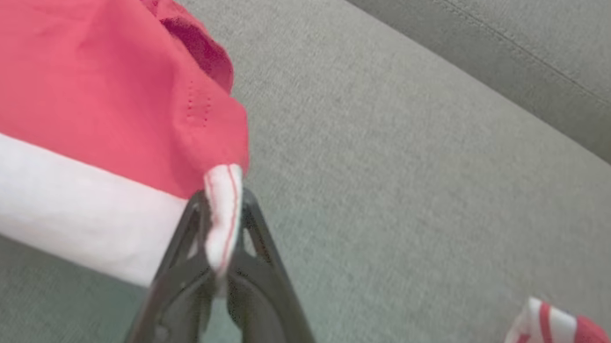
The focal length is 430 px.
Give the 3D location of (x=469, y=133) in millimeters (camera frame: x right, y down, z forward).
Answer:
(91, -22, 271)

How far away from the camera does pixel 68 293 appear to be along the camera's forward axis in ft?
0.467

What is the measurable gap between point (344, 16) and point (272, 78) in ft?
0.320

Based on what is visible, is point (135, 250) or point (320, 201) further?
point (320, 201)

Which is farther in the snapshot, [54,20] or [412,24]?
[412,24]

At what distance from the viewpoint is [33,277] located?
0.459 ft

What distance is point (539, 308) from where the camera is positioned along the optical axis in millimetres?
193

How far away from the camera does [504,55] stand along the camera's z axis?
1.353ft

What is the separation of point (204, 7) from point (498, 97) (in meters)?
0.204

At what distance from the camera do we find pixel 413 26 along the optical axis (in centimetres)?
41.1

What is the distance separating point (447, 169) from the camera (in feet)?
0.808

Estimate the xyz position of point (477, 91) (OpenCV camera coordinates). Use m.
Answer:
(0.108, -0.052, 0.305)

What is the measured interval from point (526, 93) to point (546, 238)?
0.211m

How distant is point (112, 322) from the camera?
0.145m

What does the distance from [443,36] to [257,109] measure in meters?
0.262

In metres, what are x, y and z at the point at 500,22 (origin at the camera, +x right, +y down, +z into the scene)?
(0.164, -0.128, 0.407)

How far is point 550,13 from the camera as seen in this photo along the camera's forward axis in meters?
0.417

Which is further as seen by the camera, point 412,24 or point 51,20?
point 412,24

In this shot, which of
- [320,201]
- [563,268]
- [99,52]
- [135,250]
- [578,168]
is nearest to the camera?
[135,250]

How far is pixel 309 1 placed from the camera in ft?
0.938

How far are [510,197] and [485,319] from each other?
0.248 ft

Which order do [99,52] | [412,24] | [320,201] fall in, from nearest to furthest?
[99,52]
[320,201]
[412,24]

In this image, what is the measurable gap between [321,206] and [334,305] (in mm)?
43
